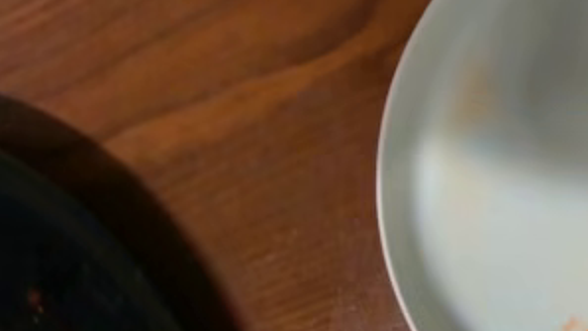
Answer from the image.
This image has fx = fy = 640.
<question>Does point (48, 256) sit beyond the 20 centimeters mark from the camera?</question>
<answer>Yes</answer>
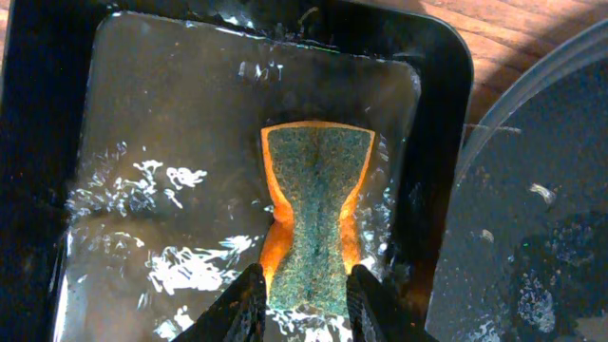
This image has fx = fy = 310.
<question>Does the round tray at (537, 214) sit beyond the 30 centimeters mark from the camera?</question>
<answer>No</answer>
